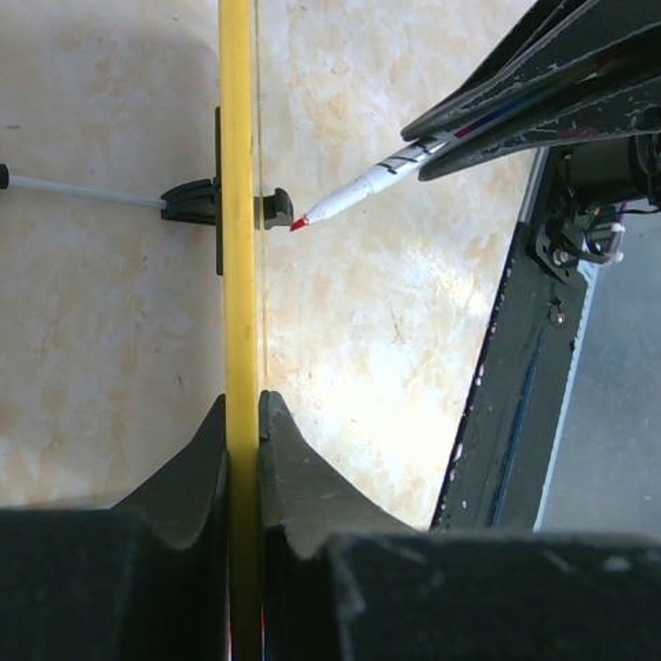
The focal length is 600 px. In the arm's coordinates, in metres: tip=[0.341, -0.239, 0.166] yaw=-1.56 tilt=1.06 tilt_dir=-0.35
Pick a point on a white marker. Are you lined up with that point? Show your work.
White marker: pixel (402, 164)
Spot straight below the gripper: (70, 395)
Error right in the picture ≈ 0.089 m
Error up in the picture ≈ 0.090 m
Picture right, in the arm's axes = (cos(yaw), sin(yaw)) = (cos(-1.56), sin(-1.56)) = (0.011, -1.000)
Picture up, in the arm's axes = (-sin(yaw), cos(yaw)) = (1.000, 0.011)
Move = error right · picture right + error up · picture up = 0.089 · (0.011, -1.000) + 0.090 · (1.000, 0.011) = (0.091, -0.088) m
New position = tip + move = (0.341, -0.239) + (0.091, -0.088) = (0.432, -0.327) m
Distance to move = √(0.091² + (-0.088)²) = 0.127 m
Lined up (within 0.02 m)? 0.127 ≥ 0.02, so no
